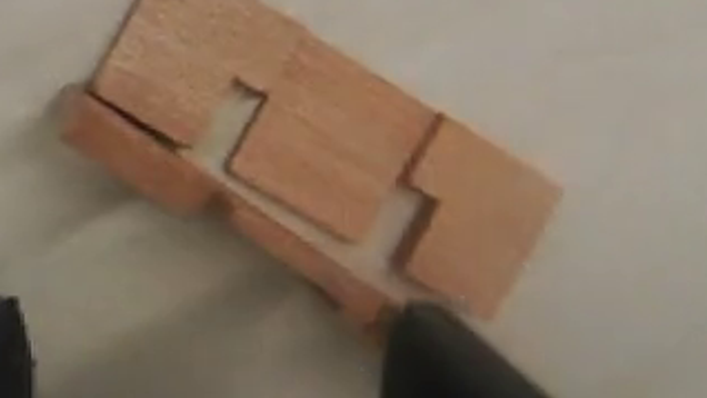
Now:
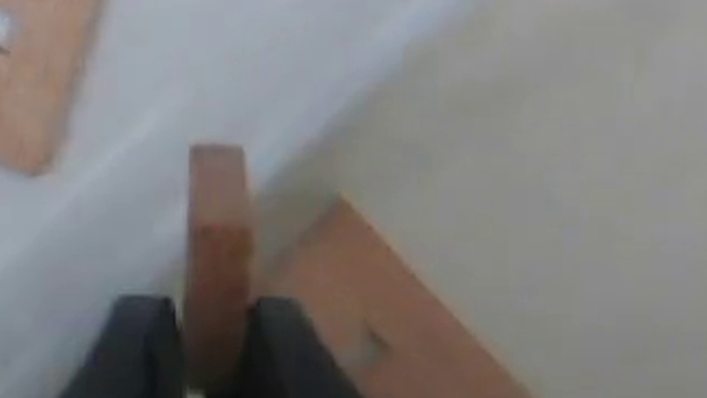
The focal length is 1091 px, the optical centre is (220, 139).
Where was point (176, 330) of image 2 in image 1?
on the gripper
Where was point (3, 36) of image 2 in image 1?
out of view
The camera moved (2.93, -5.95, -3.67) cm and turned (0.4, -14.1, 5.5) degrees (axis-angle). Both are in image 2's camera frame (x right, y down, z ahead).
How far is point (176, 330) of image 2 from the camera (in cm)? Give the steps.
In image 1: it moves with the camera, so can't triangulate
Depth ≈ 10.7 cm
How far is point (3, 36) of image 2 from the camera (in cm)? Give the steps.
In image 1: out of view, so can't triangulate
Depth ≈ 18.9 cm
